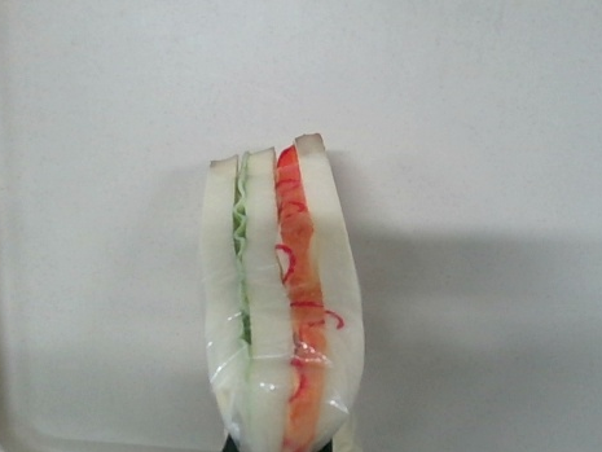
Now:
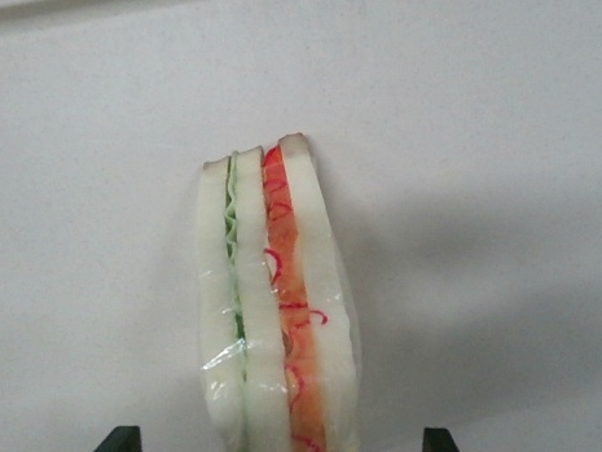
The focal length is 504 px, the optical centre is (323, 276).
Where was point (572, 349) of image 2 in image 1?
[590, 380]
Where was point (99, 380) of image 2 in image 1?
[149, 301]
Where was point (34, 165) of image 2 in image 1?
[149, 81]
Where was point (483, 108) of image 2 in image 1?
[577, 143]
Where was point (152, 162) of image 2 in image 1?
[262, 109]
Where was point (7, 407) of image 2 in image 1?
[52, 305]
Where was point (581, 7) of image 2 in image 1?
out of view
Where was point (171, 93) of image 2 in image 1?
[300, 50]
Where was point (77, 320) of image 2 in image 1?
[145, 240]
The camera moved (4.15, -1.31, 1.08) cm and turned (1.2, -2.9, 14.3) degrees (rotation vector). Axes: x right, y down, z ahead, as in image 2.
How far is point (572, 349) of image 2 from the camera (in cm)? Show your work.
Same point in image 1: (590, 380)
Lens distortion: small
Corrected for the turn = (590, 380) rotated by (-1.2, 2.9, -14.3) degrees = (644, 319)
Shift in x = 644 - 572 = 72 px
Pixels from centre = 644 - 323 = 321 px
Depth = (focal length * move right - pixels from centre * move ahead) / shift = (504 * 4.15 - 321 * 1.08) / 72 = (2091.6 - 346.68) / 72 = 1744.92 / 72 = 24.2 cm
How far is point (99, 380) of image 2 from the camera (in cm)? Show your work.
Same point in image 1: (149, 301)
Lens distortion: small
Corrected for the turn = (149, 301) rotated by (-1.2, 2.9, -14.3) degrees = (189, 350)
Shift in x = 189 - 99 = 90 px
Pixels from centre = 189 - 323 = -134 px
Depth = (focal length * move right - pixels from centre * move ahead) / shift = (504 * 4.15 - (-134) * 1.08) / 90 = (2091.6 - (-144.72)) / 90 = 2236.32 / 90 = 24.8 cm
